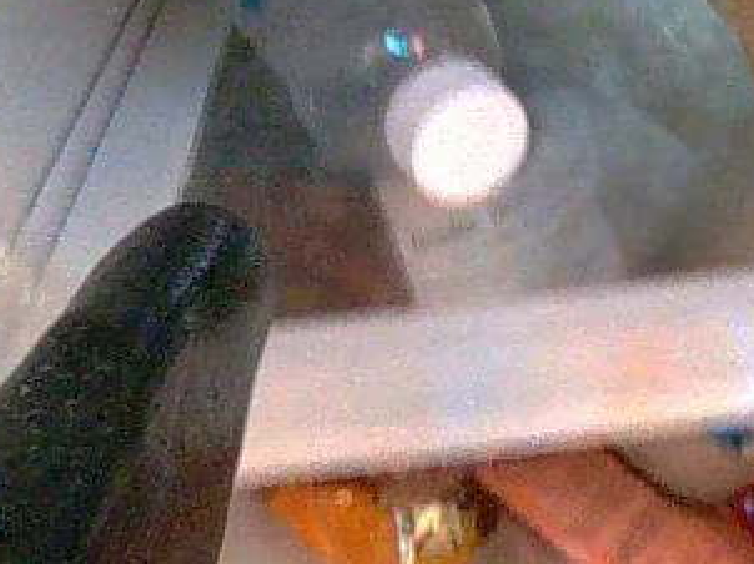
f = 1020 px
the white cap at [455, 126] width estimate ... 3 cm
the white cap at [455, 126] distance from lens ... 24 cm
